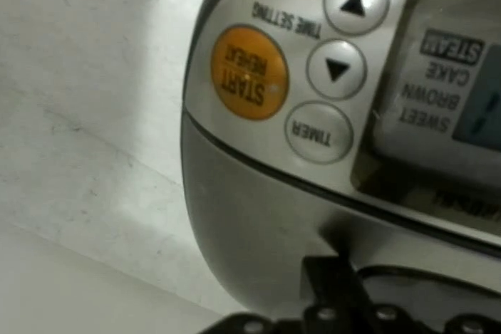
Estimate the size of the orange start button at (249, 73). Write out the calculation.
Real size ≈ 2.5 cm
Opposite edges: (249, 26), (249, 119)
Size in pixels = 119 − 26 = 93 px
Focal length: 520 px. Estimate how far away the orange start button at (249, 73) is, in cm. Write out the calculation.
Depth = focal length × real size / size in pixels = 520 × 2.5 / 93 = 14.0 cm
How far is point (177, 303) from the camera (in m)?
0.82
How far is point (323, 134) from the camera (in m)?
0.14
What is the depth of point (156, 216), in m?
0.79
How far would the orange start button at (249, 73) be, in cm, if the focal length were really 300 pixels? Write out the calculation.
Depth = focal length × real size / size in pixels = 300 × 2.5 / 93 = 8.1 cm
